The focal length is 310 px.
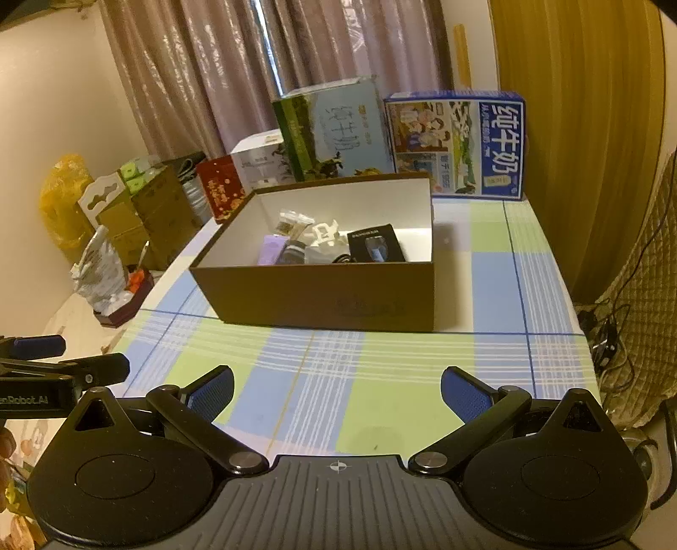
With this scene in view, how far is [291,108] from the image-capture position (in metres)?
0.53

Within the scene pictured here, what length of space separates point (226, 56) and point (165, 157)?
80.2cm

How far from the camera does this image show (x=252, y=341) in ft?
1.51

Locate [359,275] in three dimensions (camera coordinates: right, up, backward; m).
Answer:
(0.025, 0.019, -0.357)

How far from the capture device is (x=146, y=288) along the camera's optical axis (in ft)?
3.57

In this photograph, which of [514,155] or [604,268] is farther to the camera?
[604,268]

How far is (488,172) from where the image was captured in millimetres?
561

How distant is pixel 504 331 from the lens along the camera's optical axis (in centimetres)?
37.6

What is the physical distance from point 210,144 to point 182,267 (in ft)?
3.85

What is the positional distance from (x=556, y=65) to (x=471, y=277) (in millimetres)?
530

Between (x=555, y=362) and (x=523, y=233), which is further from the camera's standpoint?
(x=523, y=233)

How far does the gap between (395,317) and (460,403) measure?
0.29 meters

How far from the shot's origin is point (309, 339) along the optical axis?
1.450 ft

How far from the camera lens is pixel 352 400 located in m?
0.36

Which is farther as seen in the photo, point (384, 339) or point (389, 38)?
point (389, 38)

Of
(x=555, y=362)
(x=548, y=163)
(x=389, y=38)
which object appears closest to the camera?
(x=555, y=362)

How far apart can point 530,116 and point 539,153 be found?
3.78 inches

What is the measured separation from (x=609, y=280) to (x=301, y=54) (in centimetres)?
154.8

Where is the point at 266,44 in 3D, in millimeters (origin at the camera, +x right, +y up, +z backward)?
(-335, 1157, -1114)

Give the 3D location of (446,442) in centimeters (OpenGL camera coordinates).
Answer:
(2.4, -3.3, -6.1)

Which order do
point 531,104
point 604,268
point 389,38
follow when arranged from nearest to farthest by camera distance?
point 531,104 < point 604,268 < point 389,38

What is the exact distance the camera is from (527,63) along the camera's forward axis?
44.0cm

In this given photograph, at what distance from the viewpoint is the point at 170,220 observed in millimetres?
1289
